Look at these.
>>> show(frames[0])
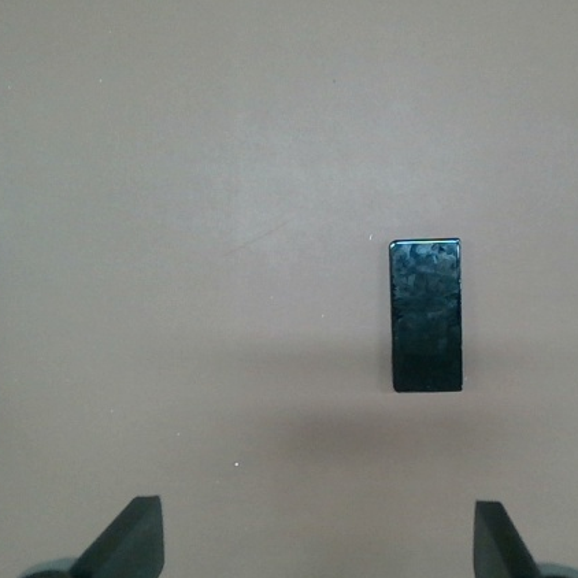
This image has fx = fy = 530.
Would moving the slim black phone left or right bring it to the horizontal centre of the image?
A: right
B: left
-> B
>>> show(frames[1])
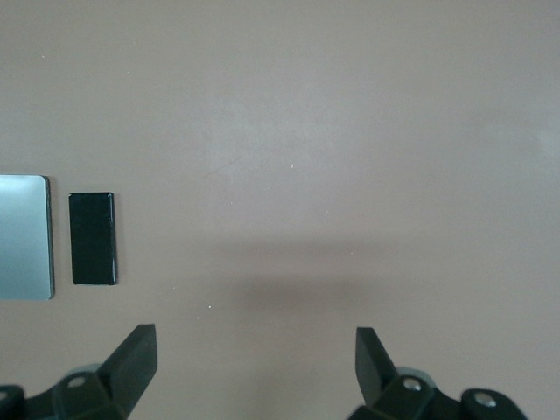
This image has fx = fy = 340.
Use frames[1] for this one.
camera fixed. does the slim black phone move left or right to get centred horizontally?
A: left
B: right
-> B
